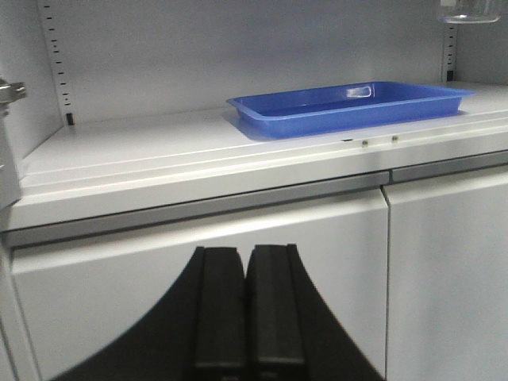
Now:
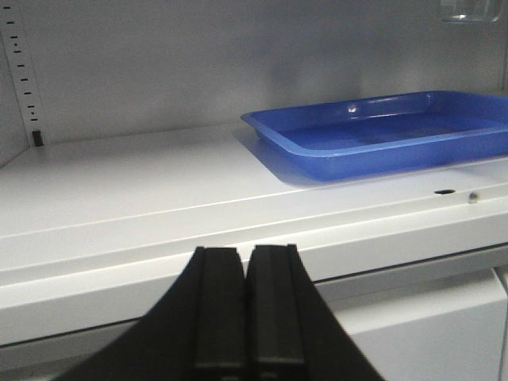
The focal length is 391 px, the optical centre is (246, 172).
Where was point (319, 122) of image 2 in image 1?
[287, 106]
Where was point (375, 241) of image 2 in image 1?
[299, 165]
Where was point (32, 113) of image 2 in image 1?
[66, 99]
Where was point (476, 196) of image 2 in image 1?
[367, 142]
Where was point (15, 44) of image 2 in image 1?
[54, 46]
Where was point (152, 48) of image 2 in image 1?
[158, 49]
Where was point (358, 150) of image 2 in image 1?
[297, 116]
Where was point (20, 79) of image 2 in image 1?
[57, 73]
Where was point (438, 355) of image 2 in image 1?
[343, 241]
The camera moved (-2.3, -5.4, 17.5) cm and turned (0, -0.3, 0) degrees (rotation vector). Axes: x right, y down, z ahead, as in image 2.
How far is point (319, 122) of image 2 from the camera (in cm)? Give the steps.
Same point in image 1: (287, 106)
Lens distortion: small
Corrected for the turn = (287, 106) rotated by (0, 0.3, 0) degrees = (289, 106)
Shift in x = 289 - 319 = -30 px
Pixels from centre = 289 - 246 = 43 px
Depth = (focal length * move right - pixels from centre * move ahead) / shift = (391 * (-2.3) - 43 * 17.5) / (-30) = (-899.3 - 752.5) / (-30) = -1651.8 / (-30) = 55.1 cm
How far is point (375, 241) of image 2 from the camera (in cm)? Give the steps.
Same point in image 1: (299, 165)
Lens distortion: small
Corrected for the turn = (299, 165) rotated by (0, 0.3, 0) degrees = (301, 165)
Shift in y = 165 - 241 = -76 px
Pixels from centre = 165 - 172 = -7 px
Depth = (focal length * move down - pixels from centre * move ahead) / shift = (391 * (-5.4) - (-7) * 17.5) / (-76) = (-2111.4 - (-122.5)) / (-76) = -1988.9 / (-76) = 26.2 cm
